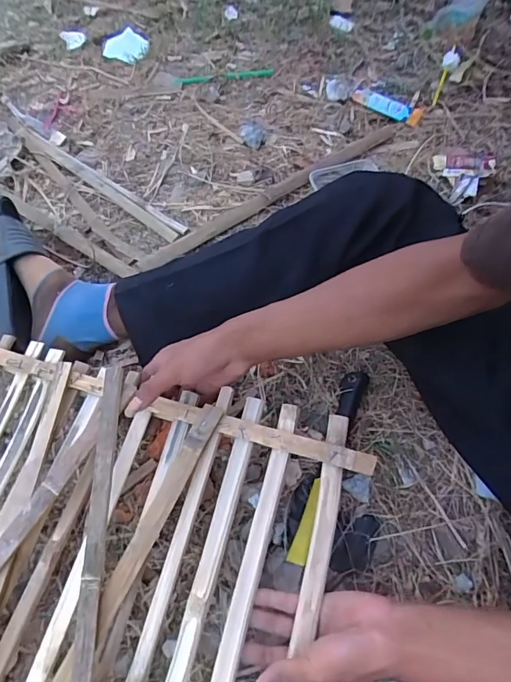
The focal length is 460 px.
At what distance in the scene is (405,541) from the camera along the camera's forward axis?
1.641 feet

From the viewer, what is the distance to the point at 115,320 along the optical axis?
600 millimetres

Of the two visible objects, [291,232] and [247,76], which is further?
[247,76]

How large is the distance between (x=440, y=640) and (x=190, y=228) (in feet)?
1.998

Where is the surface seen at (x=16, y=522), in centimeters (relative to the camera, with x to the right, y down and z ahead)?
(-23.6, 17.8, 45.0)

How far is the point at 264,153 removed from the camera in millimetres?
807

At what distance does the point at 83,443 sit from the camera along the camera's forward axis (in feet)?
1.575

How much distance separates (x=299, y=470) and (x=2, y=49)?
3.763 feet

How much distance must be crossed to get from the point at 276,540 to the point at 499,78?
3.069ft

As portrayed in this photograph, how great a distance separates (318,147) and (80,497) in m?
0.682

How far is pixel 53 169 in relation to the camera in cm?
84.4

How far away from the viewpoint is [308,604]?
0.411 m

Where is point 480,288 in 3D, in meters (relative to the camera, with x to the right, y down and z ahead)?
(0.186, -0.044, 0.379)

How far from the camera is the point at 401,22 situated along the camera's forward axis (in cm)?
100.3

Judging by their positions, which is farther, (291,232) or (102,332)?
(102,332)

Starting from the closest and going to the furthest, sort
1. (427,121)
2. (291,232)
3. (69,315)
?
(291,232)
(69,315)
(427,121)

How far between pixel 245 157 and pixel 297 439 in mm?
554

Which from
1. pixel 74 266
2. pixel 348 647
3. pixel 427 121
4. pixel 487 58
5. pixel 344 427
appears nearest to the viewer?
pixel 348 647

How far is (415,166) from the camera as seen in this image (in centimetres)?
77.6

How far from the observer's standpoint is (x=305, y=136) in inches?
32.89

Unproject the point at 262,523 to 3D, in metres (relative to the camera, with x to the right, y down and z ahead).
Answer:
(0.007, 0.179, 0.448)

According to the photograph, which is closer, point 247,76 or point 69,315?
point 69,315

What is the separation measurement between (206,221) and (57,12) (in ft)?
2.840
